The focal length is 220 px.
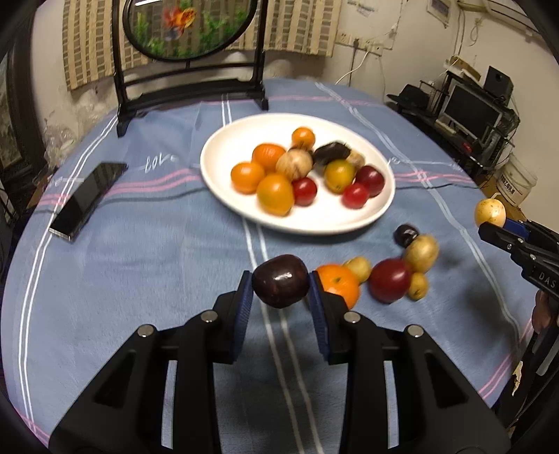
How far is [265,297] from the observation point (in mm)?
107

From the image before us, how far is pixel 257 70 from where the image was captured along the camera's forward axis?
426mm

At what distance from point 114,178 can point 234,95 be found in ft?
1.309

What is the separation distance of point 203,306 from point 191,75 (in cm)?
114.1

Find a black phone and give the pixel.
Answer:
(89,201)

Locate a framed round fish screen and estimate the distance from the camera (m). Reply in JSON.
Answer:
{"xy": [190, 52], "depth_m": 0.340}

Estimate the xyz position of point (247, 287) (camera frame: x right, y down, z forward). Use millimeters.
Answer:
(-16, 33, 103)

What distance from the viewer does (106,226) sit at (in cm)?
19.8

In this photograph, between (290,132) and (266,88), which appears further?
(266,88)

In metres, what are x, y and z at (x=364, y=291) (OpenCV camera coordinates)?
(0.081, 0.066, 0.184)

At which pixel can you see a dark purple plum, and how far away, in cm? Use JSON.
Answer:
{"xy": [280, 280], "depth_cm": 10.7}

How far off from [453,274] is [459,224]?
113 mm

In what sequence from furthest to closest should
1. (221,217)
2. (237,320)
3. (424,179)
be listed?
(424,179) > (221,217) > (237,320)

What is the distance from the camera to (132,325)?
13.7 centimetres

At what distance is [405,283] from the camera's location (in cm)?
15.9

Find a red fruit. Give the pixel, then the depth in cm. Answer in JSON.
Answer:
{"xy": [390, 279], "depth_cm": 16.1}

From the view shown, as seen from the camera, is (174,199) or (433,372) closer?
(433,372)

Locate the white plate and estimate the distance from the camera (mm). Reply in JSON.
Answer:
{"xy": [224, 175], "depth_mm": 258}

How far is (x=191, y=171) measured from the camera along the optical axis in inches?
9.92

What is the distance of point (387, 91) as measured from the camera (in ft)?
3.713

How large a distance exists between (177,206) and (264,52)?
0.420 meters

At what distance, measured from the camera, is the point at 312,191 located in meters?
0.230
